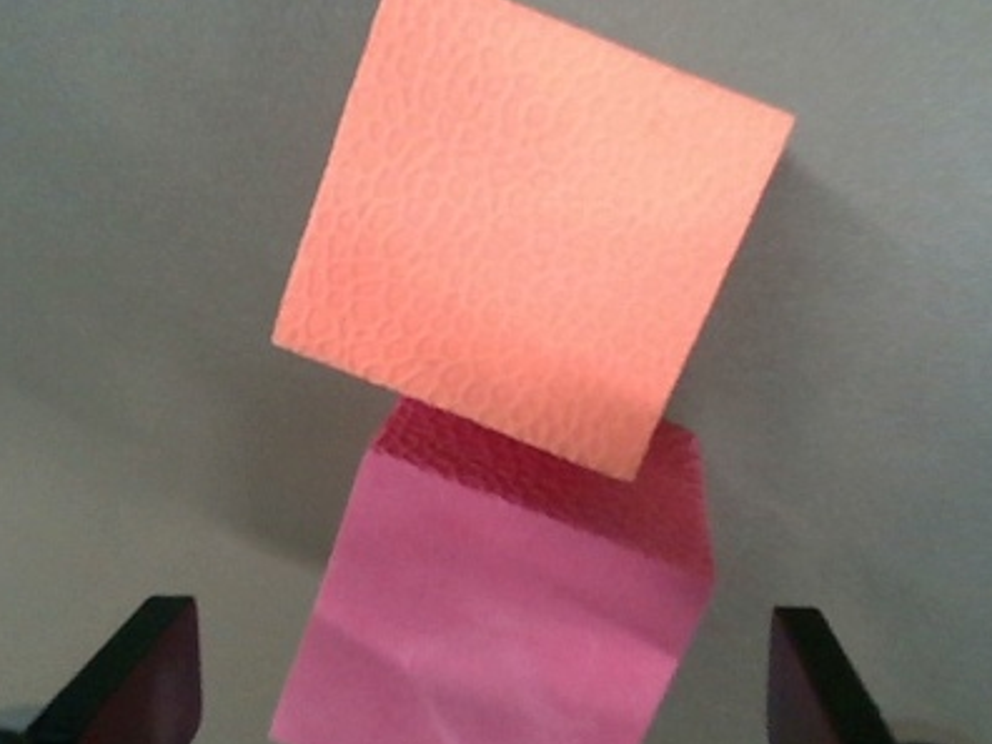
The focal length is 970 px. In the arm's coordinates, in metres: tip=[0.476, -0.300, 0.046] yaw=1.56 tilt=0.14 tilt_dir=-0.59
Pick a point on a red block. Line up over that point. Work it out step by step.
Red block: pixel (502, 670)
Going straight down, the gripper lands at: (485, 655)
Error right in the picture ≈ 0.004 m
Error up in the picture ≈ 0.000 m
Picture right, in the arm's axes = (cos(yaw), sin(yaw)) = (cos(1.56), sin(1.56)) = (0.011, 1.000)
Picture up, in the arm's axes = (-sin(yaw), cos(yaw)) = (-1.000, 0.011)
Move = error right × picture right + error up × picture up = 0.004 × (0.011, 1.000) + 0.000 × (-1.000, 0.011) = (0.000, 0.004) m
Target = tip + move = (0.476, -0.300) + (0.000, 0.004) = (0.476, -0.296) m
Distance to move = √(0.000² + 0.004²) = 0.004 m
Lined up before moving (within 0.02 m)? 0.004 < 0.02, so yes
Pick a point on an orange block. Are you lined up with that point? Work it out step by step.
Orange block: pixel (527, 254)
Going straight down, the gripper lands at: (485, 655)
Error right in the picture ≈ 0.009 m
Error up in the picture ≈ 0.070 m
Picture right, in the arm's axes = (cos(yaw), sin(yaw)) = (cos(1.56), sin(1.56)) = (0.011, 1.000)
Picture up, in the arm's axes = (-sin(yaw), cos(yaw)) = (-1.000, 0.011)
Move = error right × picture right + error up × picture up = 0.009 × (0.011, 1.000) + 0.070 × (-1.000, 0.011) = (-0.070, 0.010) m
Target = tip + move = (0.476, -0.300) + (-0.070, 0.010) = (0.406, -0.290) m
Distance to move = √((-0.070)² + 0.010²) = 0.071 m
Lined up (within 0.02 m)? 0.071 ≥ 0.02, so no
